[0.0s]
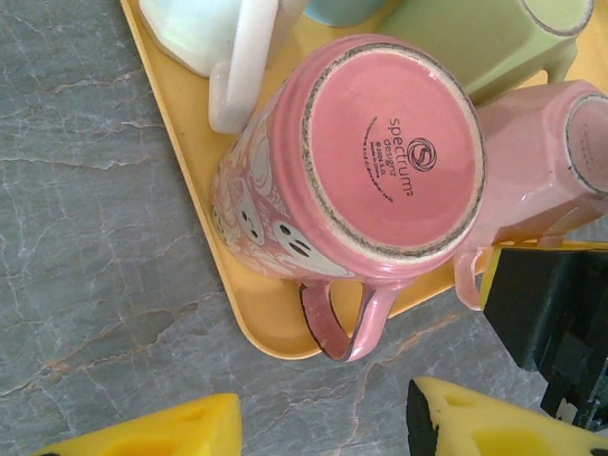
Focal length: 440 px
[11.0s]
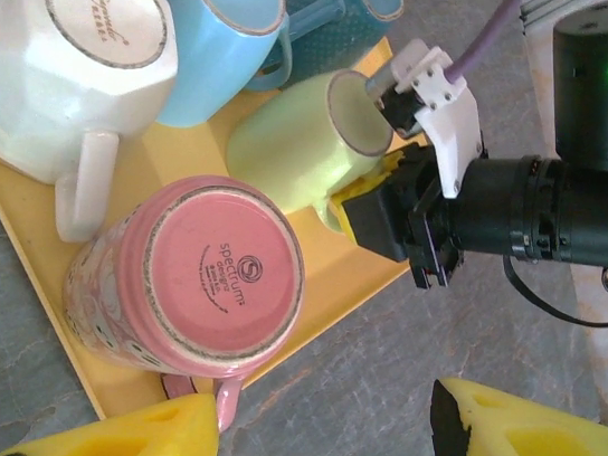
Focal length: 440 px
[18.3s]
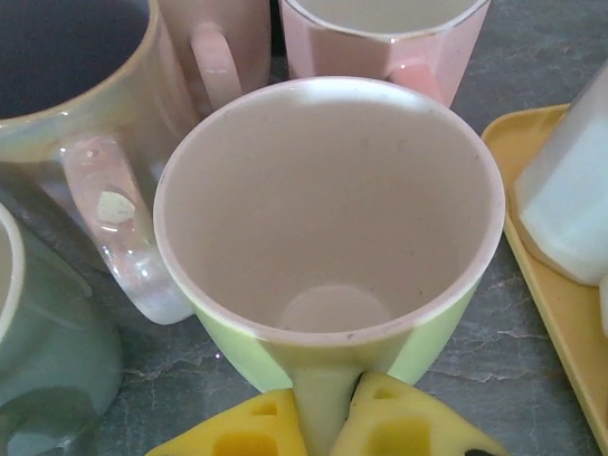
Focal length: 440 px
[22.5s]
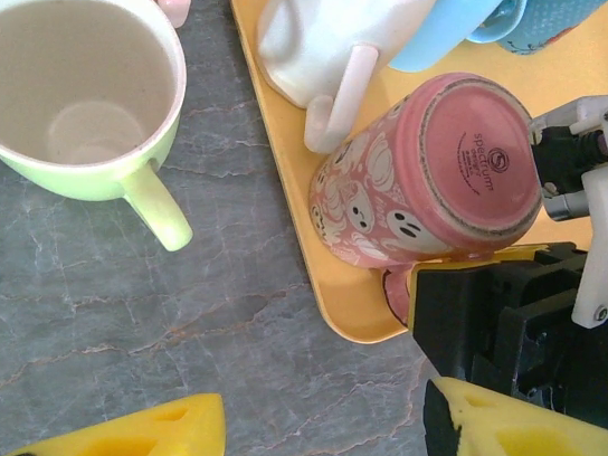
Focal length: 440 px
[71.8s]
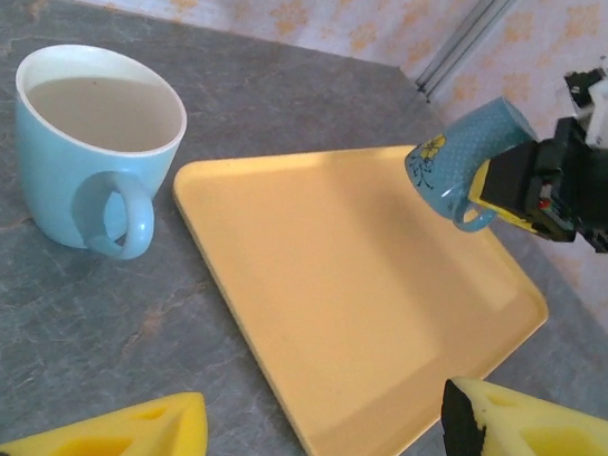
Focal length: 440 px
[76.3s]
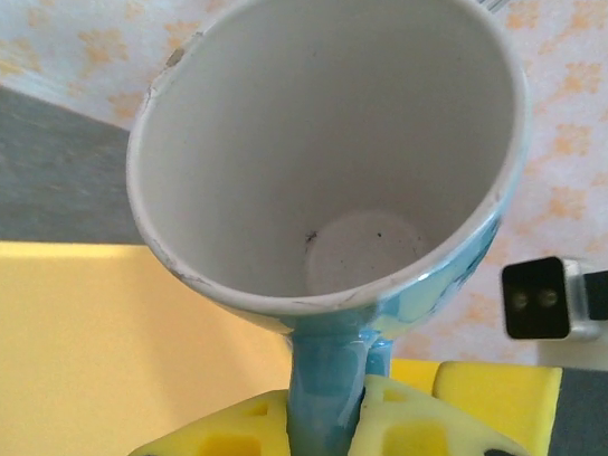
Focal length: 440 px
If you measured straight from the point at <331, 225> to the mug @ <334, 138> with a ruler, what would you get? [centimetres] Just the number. 3.0
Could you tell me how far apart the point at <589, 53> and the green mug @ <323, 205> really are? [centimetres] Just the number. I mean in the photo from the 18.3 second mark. 26.5
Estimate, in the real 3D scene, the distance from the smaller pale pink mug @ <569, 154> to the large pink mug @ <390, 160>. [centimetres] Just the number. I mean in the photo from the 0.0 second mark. 8.3
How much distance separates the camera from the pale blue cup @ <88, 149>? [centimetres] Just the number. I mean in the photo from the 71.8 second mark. 20.9
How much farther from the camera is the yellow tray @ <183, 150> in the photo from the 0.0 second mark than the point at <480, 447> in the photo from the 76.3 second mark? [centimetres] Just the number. 17.4
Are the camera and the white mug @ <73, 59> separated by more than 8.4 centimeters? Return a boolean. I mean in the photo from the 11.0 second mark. true
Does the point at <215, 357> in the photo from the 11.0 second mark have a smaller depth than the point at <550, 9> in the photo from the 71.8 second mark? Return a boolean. true
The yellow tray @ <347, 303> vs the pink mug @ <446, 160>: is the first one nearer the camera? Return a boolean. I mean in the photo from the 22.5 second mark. false
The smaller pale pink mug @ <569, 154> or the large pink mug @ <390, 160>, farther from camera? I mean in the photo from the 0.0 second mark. smaller pale pink mug
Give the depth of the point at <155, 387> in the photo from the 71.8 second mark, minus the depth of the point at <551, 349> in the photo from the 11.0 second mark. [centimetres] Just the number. -32.3
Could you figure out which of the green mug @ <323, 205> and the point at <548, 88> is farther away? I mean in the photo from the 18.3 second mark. point at <548, 88>
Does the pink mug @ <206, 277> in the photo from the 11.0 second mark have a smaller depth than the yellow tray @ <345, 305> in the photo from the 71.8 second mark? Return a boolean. true
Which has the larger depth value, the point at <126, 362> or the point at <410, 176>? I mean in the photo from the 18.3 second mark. point at <126, 362>
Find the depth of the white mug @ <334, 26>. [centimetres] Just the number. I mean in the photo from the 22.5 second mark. 22.1
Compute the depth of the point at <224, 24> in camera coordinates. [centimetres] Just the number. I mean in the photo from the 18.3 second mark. 19.2
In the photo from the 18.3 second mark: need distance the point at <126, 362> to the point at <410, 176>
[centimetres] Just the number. 16.1
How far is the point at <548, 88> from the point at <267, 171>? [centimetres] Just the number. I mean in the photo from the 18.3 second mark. 23.6
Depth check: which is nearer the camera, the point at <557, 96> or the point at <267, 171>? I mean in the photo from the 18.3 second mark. point at <267, 171>
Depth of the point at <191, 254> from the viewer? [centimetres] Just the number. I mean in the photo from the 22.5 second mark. 26.6
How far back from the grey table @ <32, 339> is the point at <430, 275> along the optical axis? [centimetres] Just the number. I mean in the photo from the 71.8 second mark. 20.8
